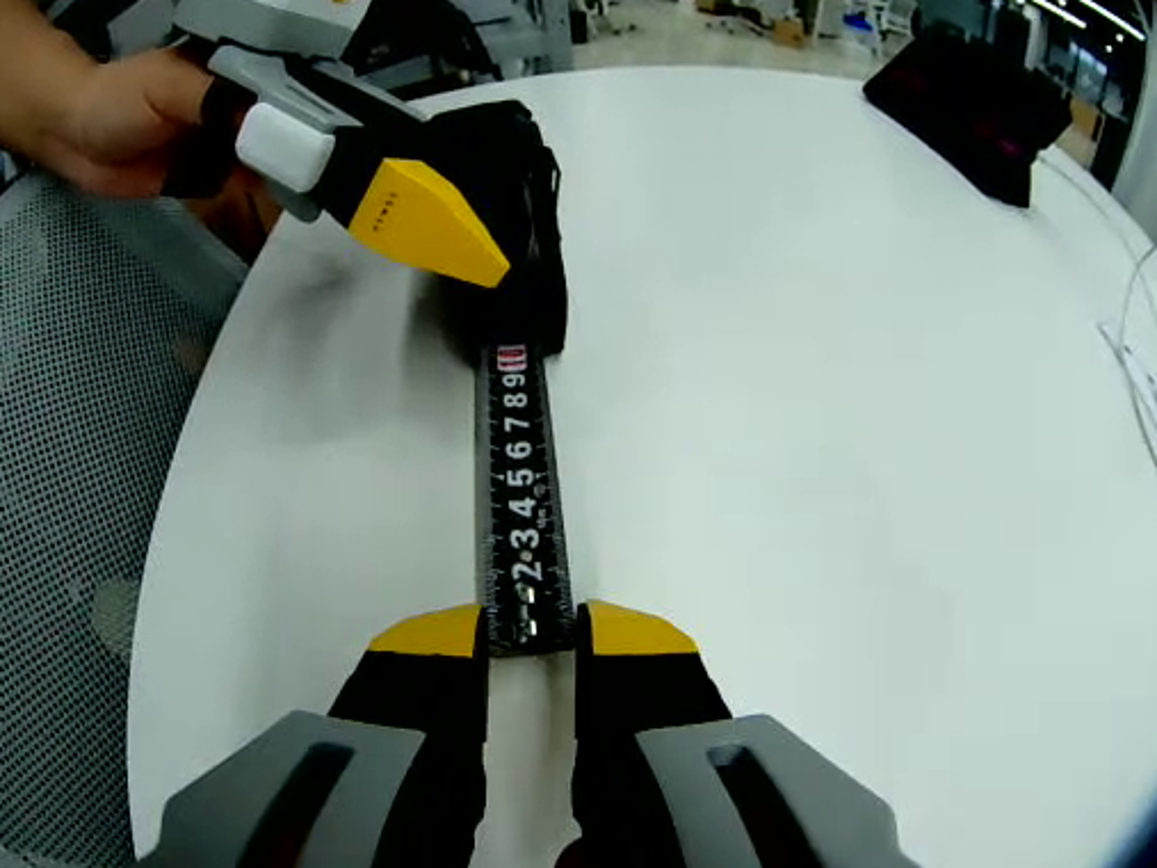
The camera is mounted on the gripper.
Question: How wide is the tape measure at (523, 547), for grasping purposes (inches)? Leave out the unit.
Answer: 0.9

